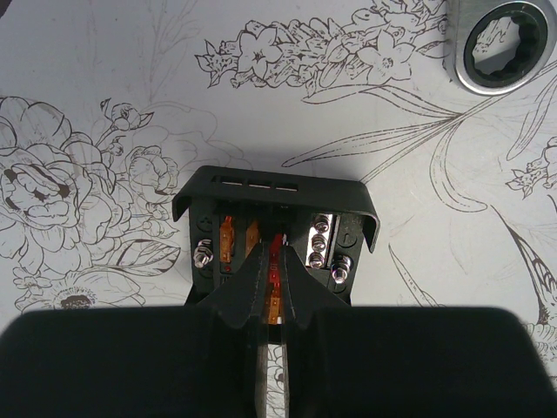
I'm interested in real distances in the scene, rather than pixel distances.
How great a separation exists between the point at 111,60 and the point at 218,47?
49mm

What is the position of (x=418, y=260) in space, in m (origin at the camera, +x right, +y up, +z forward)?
(0.077, -0.028, 0.188)

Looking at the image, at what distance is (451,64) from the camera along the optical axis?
139 mm

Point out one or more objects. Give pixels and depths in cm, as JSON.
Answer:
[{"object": "fuse box", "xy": [275, 193], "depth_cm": 14.9}]

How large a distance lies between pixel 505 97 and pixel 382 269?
10.2 centimetres

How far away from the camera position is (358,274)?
0.196 meters

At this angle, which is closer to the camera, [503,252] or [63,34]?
[63,34]

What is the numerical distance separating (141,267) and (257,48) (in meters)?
0.142

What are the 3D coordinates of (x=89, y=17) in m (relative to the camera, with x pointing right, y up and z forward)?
(-0.080, 0.081, 0.143)

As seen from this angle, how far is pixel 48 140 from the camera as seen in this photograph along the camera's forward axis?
0.171 metres

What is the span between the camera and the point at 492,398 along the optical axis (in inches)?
1.14

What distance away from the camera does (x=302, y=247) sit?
0.526 ft

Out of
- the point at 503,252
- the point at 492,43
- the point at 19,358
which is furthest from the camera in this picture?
the point at 503,252

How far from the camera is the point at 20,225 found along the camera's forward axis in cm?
19.9

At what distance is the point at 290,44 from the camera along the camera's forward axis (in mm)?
142

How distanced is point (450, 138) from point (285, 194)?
0.262 feet

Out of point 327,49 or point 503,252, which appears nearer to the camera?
point 327,49

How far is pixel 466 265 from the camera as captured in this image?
7.34 inches
